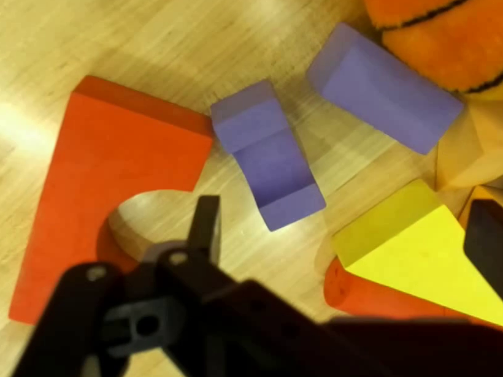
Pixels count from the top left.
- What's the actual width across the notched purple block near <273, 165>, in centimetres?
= 3.6
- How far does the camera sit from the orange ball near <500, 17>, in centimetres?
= 17.1
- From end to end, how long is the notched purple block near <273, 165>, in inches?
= 3.2
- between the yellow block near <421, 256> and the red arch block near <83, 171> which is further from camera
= yellow block
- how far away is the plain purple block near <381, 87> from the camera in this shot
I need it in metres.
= 0.233
